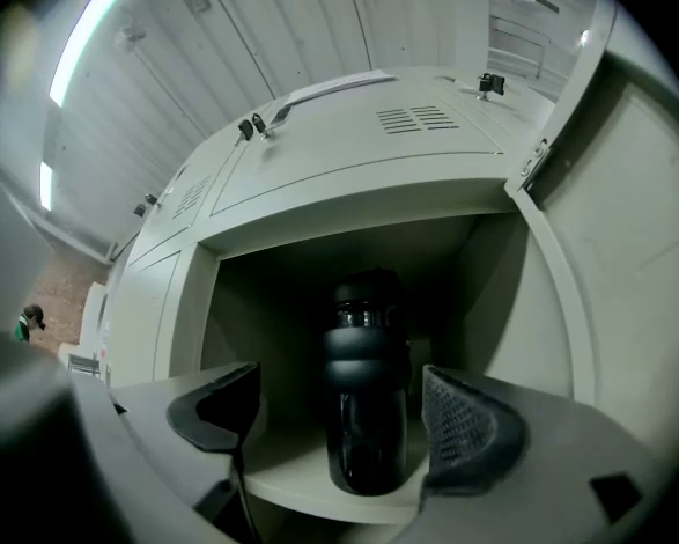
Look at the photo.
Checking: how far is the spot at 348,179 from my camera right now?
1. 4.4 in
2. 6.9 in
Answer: 1
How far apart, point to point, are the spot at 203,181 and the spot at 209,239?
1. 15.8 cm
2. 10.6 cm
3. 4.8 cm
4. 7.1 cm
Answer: 1
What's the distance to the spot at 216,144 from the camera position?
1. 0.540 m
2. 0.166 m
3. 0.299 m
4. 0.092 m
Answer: 3
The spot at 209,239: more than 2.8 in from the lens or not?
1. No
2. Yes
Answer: 2
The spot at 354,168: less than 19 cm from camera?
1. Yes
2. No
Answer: 1
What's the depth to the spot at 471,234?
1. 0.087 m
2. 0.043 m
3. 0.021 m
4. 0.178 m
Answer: 4
